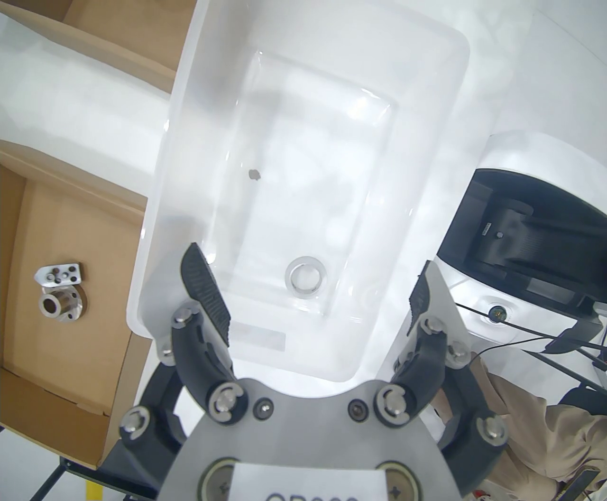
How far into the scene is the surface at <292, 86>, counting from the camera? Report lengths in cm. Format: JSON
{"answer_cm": 24.1}
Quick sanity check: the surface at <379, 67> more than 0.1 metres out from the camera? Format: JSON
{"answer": true}
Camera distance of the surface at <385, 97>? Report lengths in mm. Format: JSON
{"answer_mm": 243}
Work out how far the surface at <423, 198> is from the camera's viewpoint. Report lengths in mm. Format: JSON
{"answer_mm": 265}
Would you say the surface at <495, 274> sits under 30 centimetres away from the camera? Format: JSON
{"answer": false}
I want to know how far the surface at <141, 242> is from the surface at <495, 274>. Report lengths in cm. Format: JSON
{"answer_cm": 76.4}
